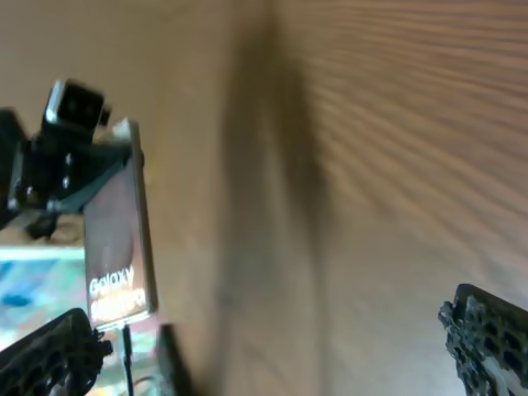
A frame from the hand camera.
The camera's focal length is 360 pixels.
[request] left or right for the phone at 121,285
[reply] left
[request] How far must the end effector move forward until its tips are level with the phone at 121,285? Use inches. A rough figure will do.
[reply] 6 inches
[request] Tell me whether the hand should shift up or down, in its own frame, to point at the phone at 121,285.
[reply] down
